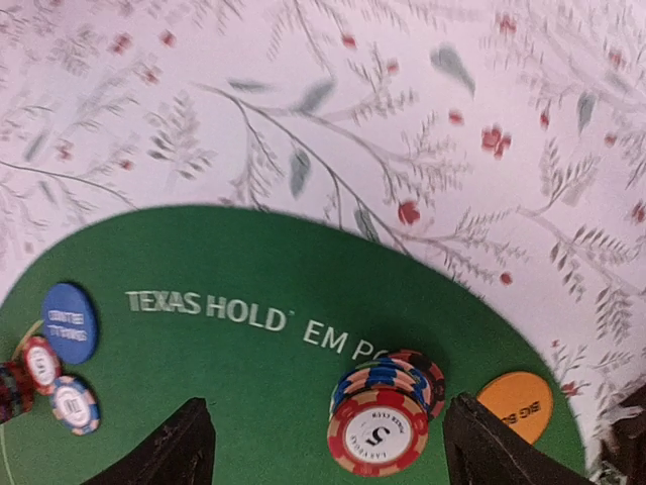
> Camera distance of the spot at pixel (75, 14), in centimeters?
18.1 centimeters.
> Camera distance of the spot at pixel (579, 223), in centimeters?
14.9 centimeters.
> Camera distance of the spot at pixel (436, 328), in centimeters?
15.0 centimeters.
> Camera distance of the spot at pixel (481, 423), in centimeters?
7.2 centimeters.
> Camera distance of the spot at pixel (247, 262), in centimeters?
15.7 centimeters.
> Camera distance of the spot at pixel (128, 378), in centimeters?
15.8 centimeters.
